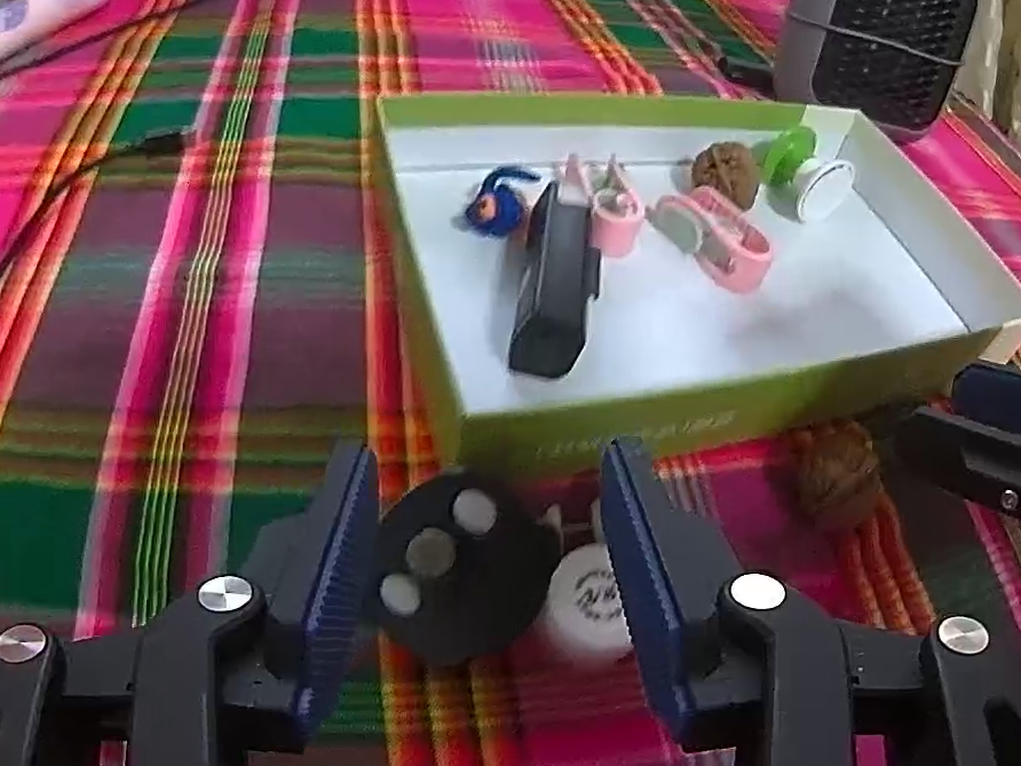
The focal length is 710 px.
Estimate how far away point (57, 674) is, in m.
0.061
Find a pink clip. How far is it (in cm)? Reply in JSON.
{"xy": [731, 251], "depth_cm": 24.4}
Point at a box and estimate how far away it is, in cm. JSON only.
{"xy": [872, 302], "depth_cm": 26.2}
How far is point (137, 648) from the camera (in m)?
0.067
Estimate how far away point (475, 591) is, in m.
0.145
